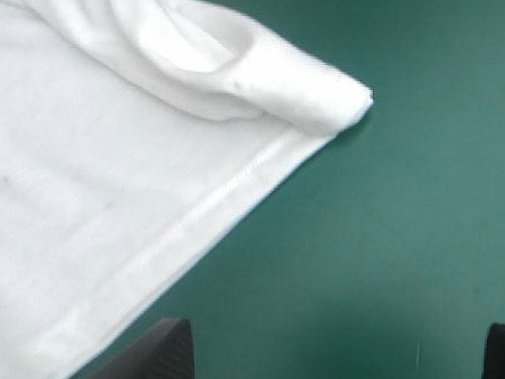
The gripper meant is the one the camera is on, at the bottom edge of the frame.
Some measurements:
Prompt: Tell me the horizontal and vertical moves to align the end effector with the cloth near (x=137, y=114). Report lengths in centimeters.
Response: Left: 9.8 centimeters, then up: 2.1 centimeters.

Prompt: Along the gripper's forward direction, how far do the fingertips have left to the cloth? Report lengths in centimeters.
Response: About 17.4 centimeters.

